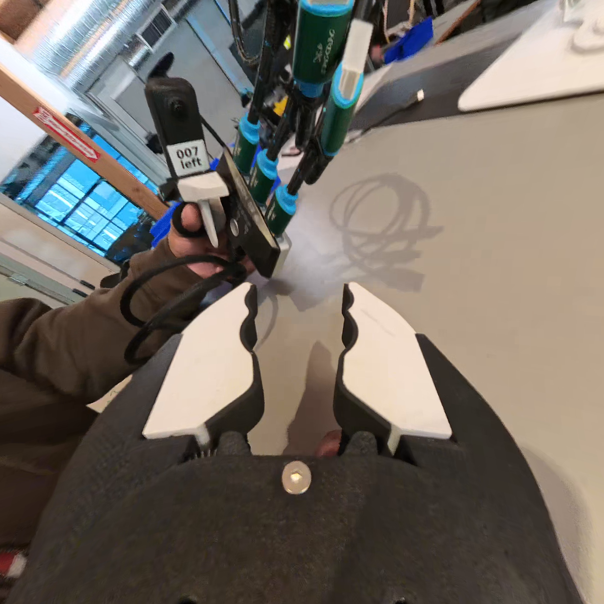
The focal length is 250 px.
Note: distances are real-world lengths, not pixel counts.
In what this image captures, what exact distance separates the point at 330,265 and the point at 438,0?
18.117 ft

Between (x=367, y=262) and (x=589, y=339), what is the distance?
148 mm

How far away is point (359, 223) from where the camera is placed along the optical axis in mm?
278

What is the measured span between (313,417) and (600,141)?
0.262 m

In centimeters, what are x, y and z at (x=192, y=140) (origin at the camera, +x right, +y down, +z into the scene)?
(-11.7, -17.4, 27.3)

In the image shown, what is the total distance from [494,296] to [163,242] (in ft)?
1.058

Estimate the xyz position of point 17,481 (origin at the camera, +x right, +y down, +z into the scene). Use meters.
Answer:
(-0.247, 0.156, 0.220)

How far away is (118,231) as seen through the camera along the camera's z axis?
452.6cm

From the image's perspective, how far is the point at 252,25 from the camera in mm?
4253

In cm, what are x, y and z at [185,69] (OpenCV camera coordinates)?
(-220.4, -441.1, 480.5)

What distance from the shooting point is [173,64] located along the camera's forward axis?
473.4cm

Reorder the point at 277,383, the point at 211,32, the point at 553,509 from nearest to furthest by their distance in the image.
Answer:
the point at 553,509
the point at 277,383
the point at 211,32

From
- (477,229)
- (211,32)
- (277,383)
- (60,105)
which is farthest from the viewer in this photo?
(211,32)

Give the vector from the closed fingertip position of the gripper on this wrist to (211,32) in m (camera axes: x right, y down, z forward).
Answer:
(-1.688, -5.033, 4.603)

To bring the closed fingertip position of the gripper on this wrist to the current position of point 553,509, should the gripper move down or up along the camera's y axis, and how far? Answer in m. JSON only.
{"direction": "down", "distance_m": 0.086}

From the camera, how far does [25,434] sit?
0.255m

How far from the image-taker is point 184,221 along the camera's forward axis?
0.220m

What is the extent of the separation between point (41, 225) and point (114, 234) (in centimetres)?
133.6

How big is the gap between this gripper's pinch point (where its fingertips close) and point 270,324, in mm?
136

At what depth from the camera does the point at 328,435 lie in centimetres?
16.1

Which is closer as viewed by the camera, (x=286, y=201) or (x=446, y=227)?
(x=286, y=201)

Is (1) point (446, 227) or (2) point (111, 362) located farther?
(2) point (111, 362)

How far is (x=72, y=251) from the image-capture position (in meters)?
3.290

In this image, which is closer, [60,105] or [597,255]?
[597,255]

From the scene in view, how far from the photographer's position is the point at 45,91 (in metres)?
2.891

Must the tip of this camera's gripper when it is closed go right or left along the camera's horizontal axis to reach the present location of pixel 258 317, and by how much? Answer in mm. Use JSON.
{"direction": "left", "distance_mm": 50}

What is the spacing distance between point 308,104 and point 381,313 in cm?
10.5
